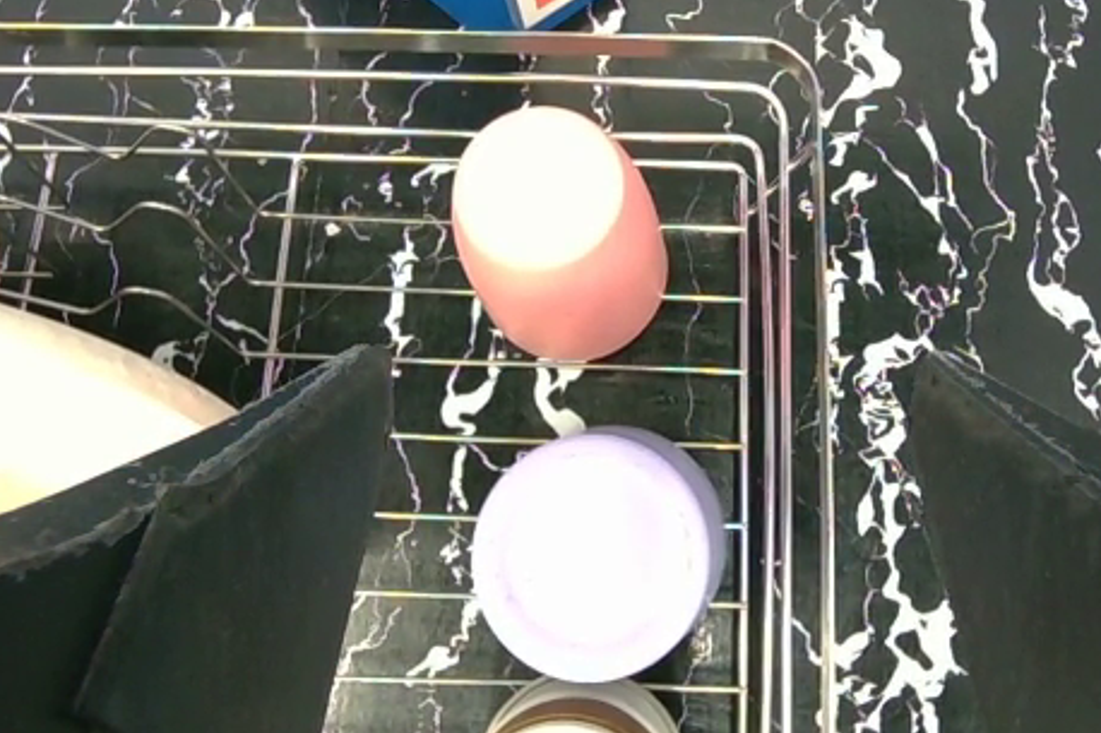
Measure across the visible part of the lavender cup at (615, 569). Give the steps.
Physical size ~ 6.1 cm
Edges: (512, 466), (683, 637)
Size in pixels = sqrt((683 - 512)**2 + (637 - 466)**2) = 242 px
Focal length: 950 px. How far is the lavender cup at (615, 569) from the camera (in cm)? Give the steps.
Distance = focal length * physical size / size in pixels = 950 * 6.1 / 242 = 23.9 cm
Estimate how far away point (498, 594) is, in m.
0.234
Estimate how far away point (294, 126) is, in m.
0.433
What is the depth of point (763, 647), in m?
0.374
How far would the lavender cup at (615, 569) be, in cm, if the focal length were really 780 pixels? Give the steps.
Distance = focal length * physical size / size in pixels = 780 * 6.1 / 242 = 19.7 cm
